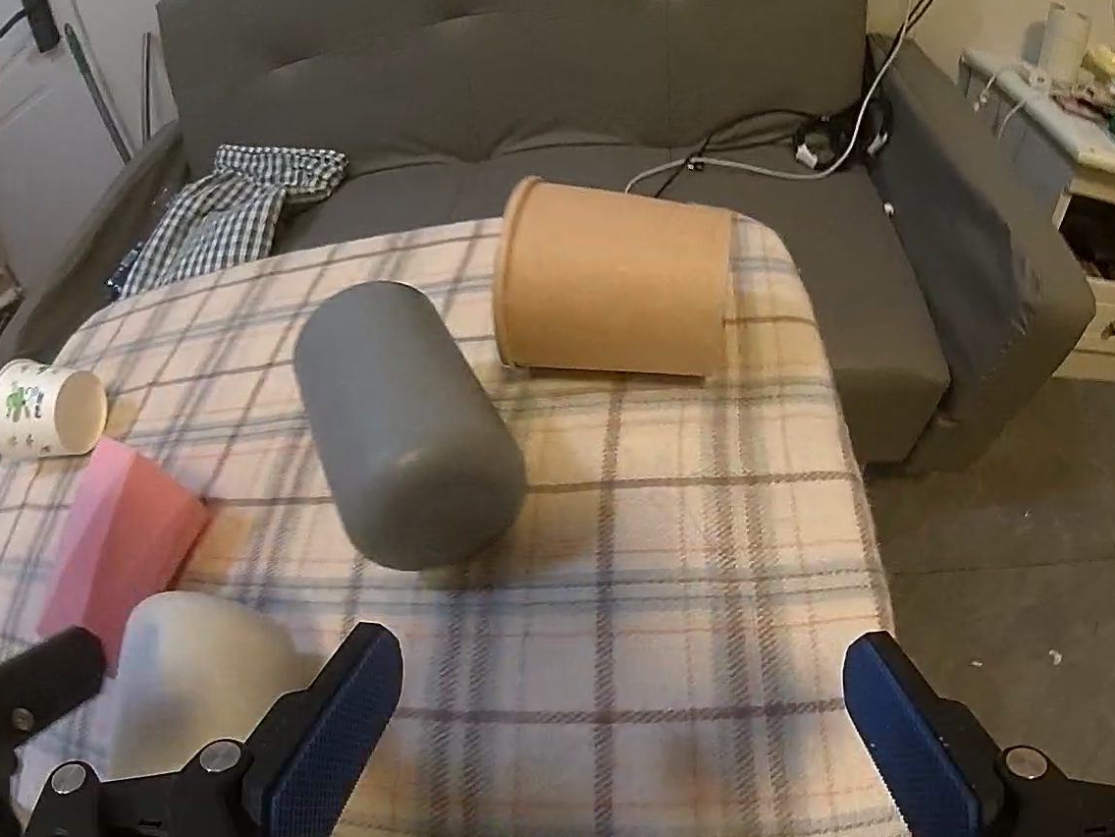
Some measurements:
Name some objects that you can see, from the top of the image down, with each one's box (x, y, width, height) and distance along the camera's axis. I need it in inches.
checkered cloth: [119, 144, 227, 154], 27.2 in
brown paper bucket: [493, 178, 241, 198], 8.6 in
gray cylinder: [294, 282, 232, 288], 7.1 in

